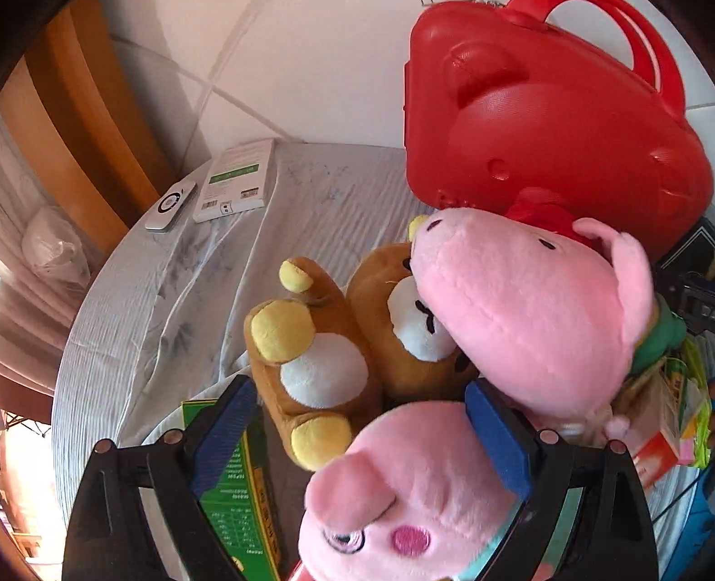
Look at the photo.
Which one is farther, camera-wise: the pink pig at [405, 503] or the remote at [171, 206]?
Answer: That's the remote.
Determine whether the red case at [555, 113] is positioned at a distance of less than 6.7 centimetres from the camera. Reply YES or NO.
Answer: NO
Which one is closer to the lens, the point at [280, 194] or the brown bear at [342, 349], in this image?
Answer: The brown bear at [342, 349], by the look of it.
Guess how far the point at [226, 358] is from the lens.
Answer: Estimated at 22.9 centimetres.
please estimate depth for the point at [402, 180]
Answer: Around 33.5 centimetres.
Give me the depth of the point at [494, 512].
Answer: It's about 6.9 centimetres away.
